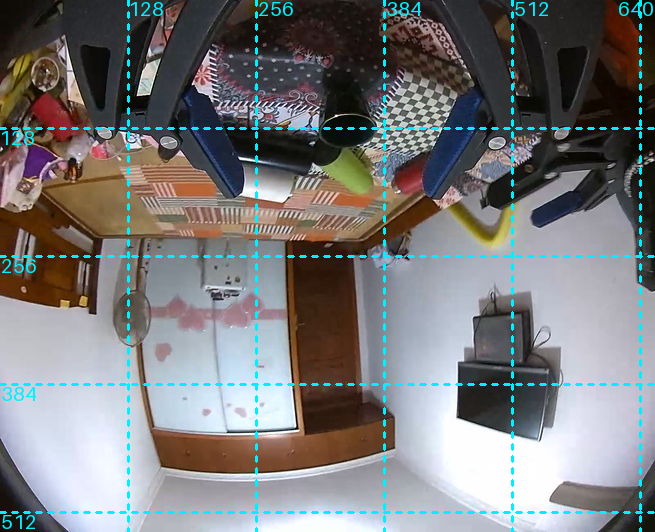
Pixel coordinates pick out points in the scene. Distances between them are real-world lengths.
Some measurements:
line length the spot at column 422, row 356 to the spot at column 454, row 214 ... 1.23 m
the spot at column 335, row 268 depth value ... 3.19 m
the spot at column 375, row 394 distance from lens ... 2.78 m
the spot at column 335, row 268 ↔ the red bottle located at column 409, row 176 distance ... 2.70 m
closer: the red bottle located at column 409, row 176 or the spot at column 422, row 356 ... the red bottle located at column 409, row 176
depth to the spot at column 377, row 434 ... 2.23 m
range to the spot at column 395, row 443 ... 2.23 m
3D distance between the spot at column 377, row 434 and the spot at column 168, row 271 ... 2.68 m
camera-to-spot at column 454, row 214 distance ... 1.60 m
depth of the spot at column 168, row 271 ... 1.98 m
